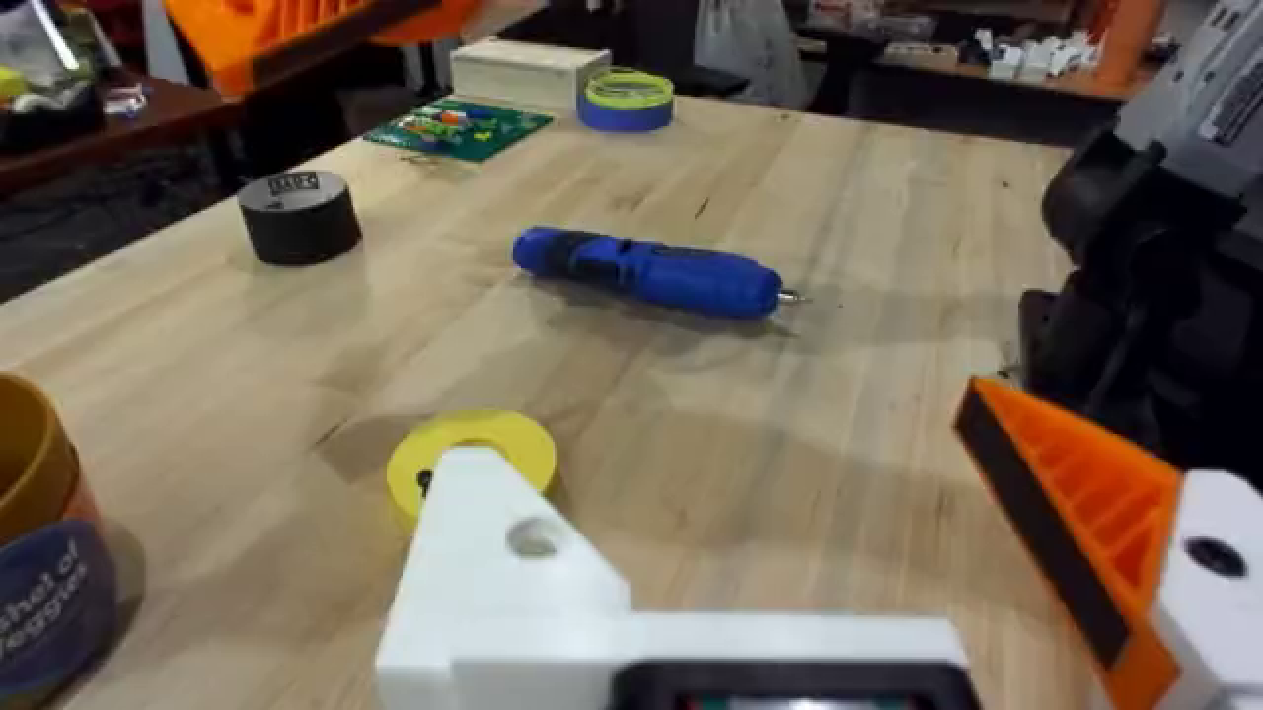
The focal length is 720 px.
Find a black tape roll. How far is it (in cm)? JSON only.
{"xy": [302, 213], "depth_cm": 57.2}
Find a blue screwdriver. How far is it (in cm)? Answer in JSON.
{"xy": [652, 273], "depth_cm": 52.2}
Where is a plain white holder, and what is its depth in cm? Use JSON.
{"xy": [504, 574], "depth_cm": 12.3}
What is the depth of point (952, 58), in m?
1.693
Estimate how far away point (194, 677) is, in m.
0.303
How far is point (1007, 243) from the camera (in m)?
0.641
